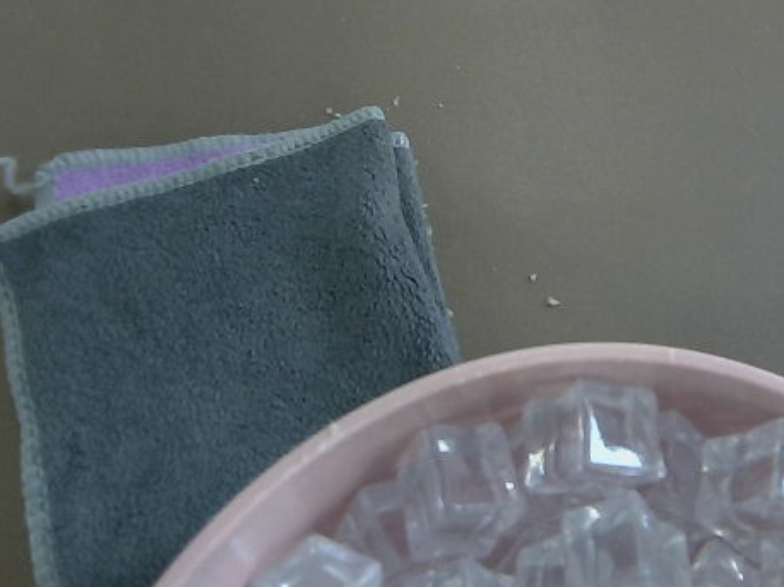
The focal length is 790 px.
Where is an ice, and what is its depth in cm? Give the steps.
Location: (324, 579)
Opposite edges: (262, 575), (380, 575)
Apparent size = 380 - 262 = 118 px
True size ≈ 2.5 cm
Depth = focal length * true size / apparent size = 790 * 2.5 / 118 = 16.7 cm
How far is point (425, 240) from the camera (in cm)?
25.8
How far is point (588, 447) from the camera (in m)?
0.170
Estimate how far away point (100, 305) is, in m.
0.235
